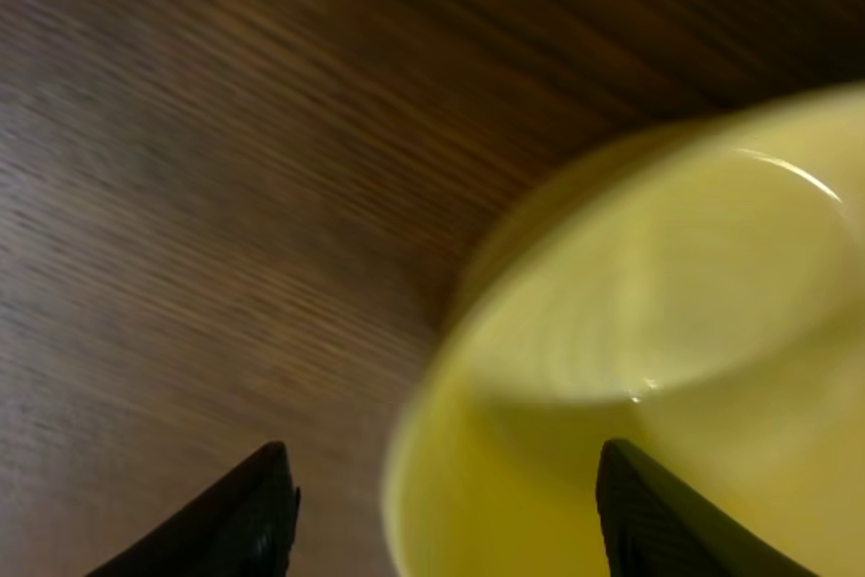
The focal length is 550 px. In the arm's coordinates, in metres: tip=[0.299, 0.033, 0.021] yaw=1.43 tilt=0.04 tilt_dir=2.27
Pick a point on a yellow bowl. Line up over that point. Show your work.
Yellow bowl: at (720, 310)
Spot straight below the gripper: (445, 382)
Offset right in the picture: about 0.059 m
Offset up in the picture: about 0.015 m
Picture right, in the arm's axes = (cos(yaw), sin(yaw)) = (cos(1.43), sin(1.43)) = (0.140, 0.990)
Picture up, in the arm's axes = (-sin(yaw), cos(yaw)) = (-0.990, 0.140)
Move = offset right * picture right + offset up * picture up = 0.059 * (0.140, 0.990) + 0.015 * (-0.990, 0.140) = (-0.007, 0.061) m
Target = tip + move = (0.299, 0.033) + (-0.007, 0.061) = (0.292, 0.094) m
Length of the move = sqrt((-0.007)^2 + 0.061^2) = 0.061 m
Already lined up (within 0.02 m)? 0.061 >= 0.02, so no
